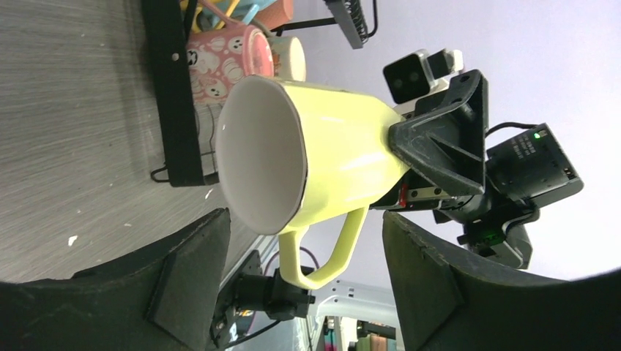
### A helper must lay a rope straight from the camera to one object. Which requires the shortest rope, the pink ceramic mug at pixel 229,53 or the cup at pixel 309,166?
the cup

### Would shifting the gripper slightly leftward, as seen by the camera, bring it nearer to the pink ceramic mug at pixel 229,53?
yes

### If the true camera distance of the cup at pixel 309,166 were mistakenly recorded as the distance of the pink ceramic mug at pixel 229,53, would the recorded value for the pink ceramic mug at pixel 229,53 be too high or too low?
too low

